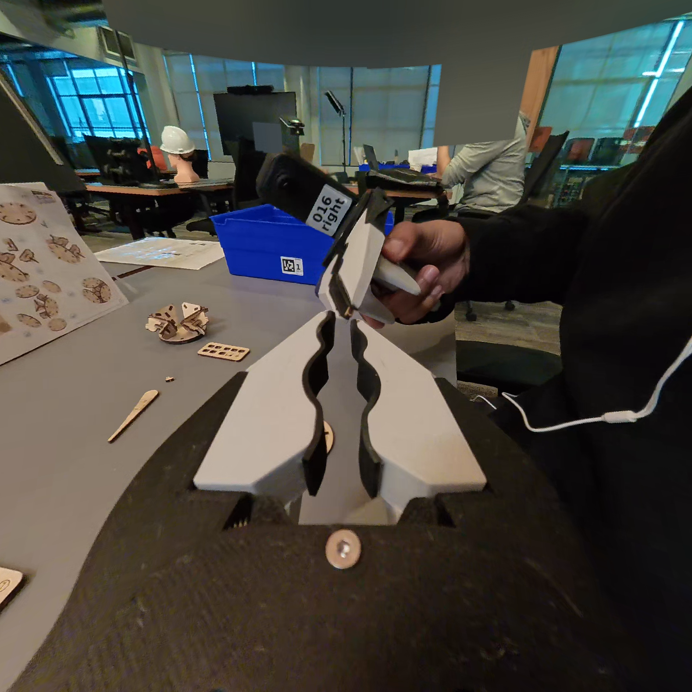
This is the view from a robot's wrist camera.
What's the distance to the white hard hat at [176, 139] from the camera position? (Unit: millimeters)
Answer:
2357 mm
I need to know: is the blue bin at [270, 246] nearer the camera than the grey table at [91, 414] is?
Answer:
No
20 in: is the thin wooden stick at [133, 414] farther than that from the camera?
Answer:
No
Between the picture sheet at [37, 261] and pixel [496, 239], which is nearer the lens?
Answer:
Pixel [496, 239]
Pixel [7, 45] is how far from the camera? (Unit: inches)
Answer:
190.4 in
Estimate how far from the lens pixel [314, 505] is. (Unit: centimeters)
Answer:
19.1 cm
